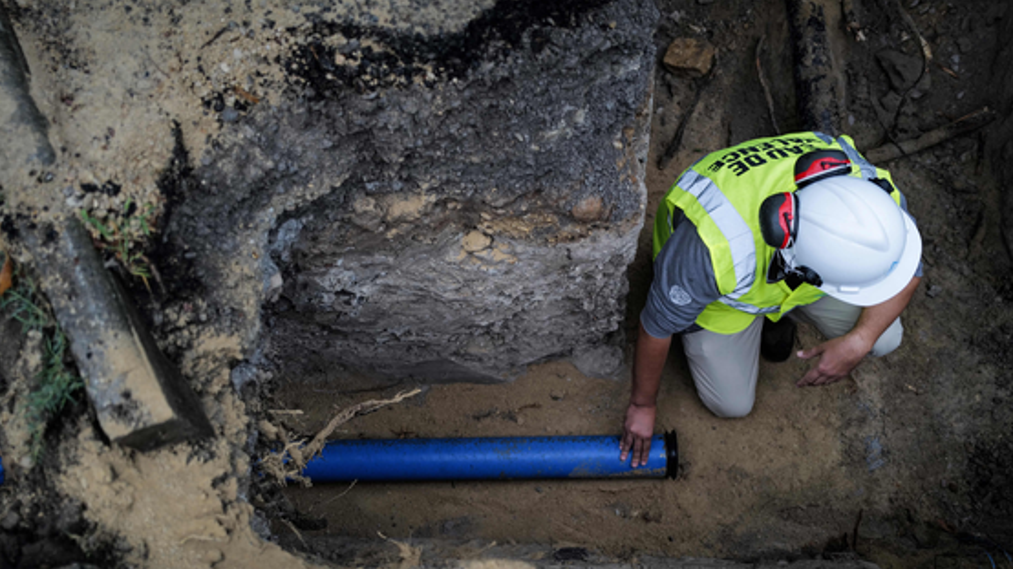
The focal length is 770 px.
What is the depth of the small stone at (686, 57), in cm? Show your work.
Edges: (662, 57), (715, 57)
Real size ≈ 25.2 cm
Size in the image = 715 - 662 = 53 px
Distance from the camera = focal length · real size / size in the image = 770 · 25.2 / 53 = 366.1 cm
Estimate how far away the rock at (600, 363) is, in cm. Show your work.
Edges: (571, 360), (623, 360)
Real size ≈ 22.6 cm
Size in the image = 623 - 571 = 52 px
Distance from the camera = focal length · real size / size in the image = 770 · 22.6 / 52 = 334.7 cm
